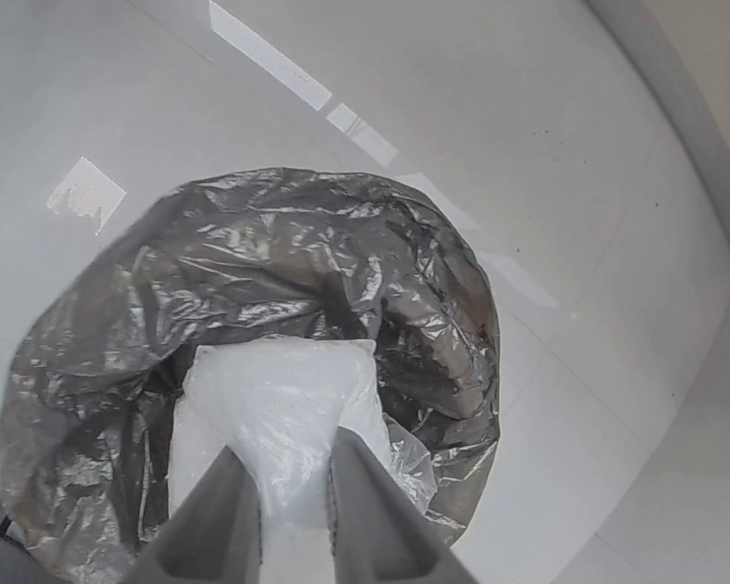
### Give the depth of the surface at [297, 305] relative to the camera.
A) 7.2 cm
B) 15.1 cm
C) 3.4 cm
B)

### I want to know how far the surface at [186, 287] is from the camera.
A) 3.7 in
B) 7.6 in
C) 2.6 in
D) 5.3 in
D)

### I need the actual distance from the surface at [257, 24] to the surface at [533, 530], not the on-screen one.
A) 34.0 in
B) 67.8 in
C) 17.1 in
A)

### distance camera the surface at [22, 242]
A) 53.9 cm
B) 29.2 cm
B)

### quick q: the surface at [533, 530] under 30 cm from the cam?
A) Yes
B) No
B)

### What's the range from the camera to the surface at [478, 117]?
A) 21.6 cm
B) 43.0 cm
B)

